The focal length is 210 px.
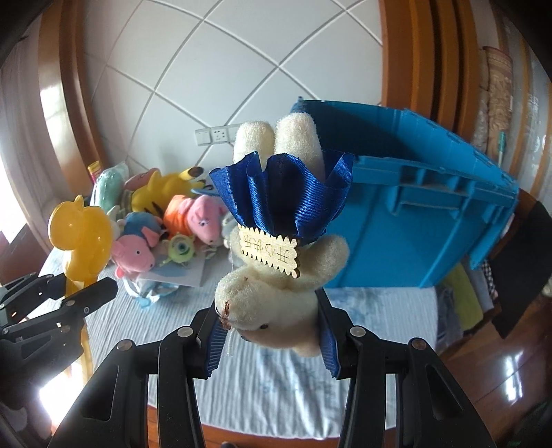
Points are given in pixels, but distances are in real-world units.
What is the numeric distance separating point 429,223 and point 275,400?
359mm

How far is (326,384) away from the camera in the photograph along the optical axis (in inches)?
11.05

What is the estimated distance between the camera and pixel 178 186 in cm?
59.3

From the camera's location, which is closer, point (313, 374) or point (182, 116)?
point (313, 374)

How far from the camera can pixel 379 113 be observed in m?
0.580

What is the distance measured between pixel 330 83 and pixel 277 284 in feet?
2.932

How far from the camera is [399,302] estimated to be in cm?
37.2

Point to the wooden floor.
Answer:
[510, 372]

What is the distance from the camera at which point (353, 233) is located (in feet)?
0.965

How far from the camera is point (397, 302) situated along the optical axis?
1.221ft

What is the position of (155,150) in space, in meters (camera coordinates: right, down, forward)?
(-0.600, -0.437, 0.922)

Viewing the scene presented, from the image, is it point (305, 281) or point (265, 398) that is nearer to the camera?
point (305, 281)

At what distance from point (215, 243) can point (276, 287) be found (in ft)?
1.369

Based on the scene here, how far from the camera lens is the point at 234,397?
272 mm

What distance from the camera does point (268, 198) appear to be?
0.241 ft

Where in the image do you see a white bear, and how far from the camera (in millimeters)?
[276, 276], 86 millimeters

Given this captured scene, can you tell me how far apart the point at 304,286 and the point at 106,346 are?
1.646ft

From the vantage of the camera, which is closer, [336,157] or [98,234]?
[336,157]

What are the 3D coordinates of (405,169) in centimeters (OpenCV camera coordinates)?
(14.9, -7.4, 20.0)
